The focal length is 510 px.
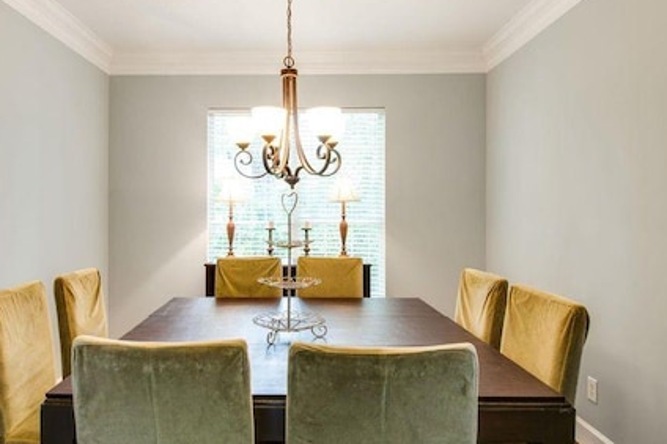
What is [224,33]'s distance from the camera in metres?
3.70

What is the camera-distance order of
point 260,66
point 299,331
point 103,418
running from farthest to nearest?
point 260,66, point 299,331, point 103,418

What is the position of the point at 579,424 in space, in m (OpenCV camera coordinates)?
(1.34, 1.11, 2.98)

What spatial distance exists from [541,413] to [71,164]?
10.9 ft

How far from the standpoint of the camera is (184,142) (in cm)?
420

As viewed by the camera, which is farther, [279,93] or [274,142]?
[279,93]

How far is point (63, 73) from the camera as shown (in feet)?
11.0

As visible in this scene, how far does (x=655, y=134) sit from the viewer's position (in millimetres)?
2362

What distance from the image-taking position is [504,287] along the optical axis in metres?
2.40

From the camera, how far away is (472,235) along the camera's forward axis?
4.36 metres

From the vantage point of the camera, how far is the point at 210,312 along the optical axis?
96.8 inches

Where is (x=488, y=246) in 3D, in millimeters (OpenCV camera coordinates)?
(1247, 196, 4317)

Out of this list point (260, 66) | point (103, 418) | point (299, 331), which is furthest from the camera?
point (260, 66)

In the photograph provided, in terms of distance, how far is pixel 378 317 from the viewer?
2.46m

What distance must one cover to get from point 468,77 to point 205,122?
2217 millimetres

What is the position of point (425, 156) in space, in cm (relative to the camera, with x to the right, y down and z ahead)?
(75, -55, 434)

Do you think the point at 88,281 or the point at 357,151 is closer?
the point at 88,281

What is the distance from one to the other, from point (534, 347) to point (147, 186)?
3310 mm

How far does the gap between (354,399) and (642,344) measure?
183 centimetres

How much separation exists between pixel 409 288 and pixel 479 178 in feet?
3.54

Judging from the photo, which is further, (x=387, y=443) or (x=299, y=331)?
(x=299, y=331)

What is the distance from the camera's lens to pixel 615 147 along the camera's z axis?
2.64m

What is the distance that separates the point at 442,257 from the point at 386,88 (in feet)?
4.84
